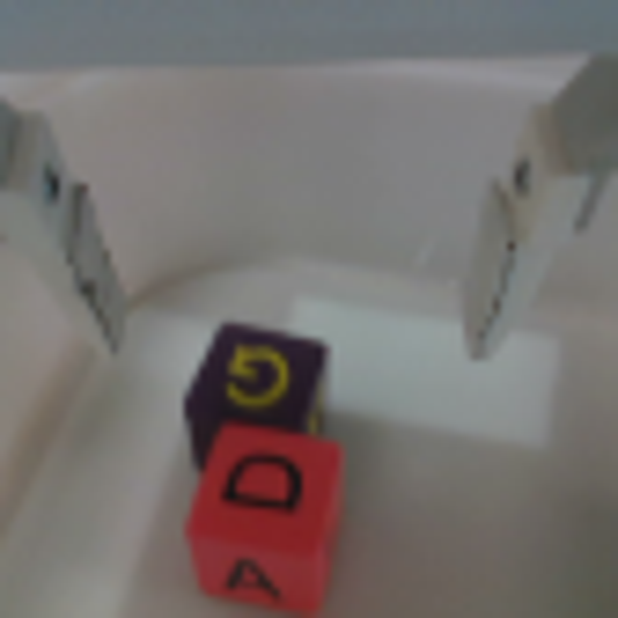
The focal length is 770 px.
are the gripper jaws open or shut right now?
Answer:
The gripper jaws are open.
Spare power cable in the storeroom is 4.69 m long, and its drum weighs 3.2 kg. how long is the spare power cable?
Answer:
4.69 m long
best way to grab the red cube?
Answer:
Grip two opposite sides squarely
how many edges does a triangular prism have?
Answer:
A triangular prism has nine edges.
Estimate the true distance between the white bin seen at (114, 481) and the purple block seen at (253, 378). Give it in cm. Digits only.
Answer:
6.0
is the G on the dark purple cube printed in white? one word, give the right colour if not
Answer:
Yellow
